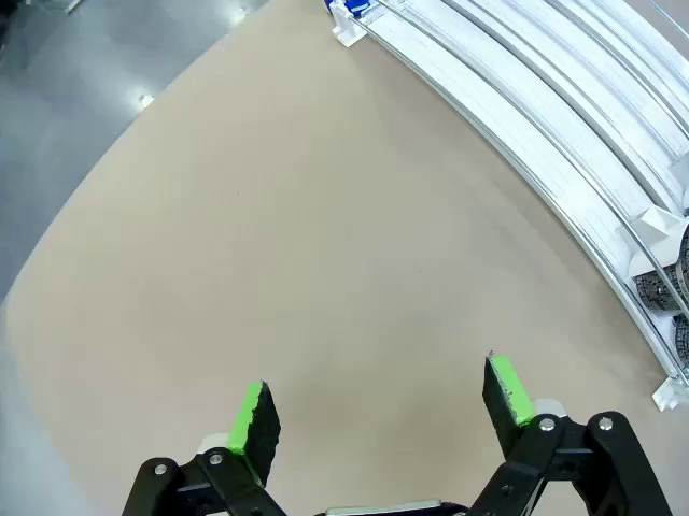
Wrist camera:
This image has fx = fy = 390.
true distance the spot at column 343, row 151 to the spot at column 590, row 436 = 22.9 cm
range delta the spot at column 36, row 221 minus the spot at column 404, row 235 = 122.9 cm
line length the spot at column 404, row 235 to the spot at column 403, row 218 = 1.1 cm
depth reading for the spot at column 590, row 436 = 8.3 cm
